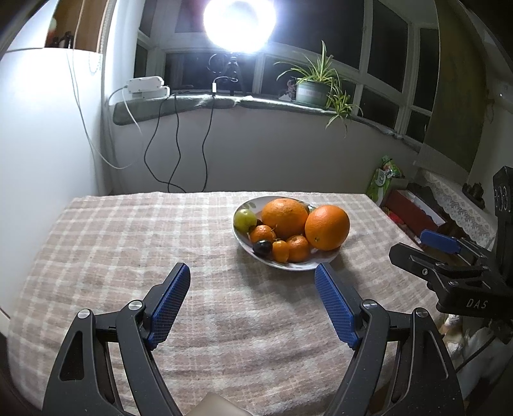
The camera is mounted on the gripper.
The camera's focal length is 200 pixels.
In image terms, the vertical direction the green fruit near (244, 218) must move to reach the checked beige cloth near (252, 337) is down.
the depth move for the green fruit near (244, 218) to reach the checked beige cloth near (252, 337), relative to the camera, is closer
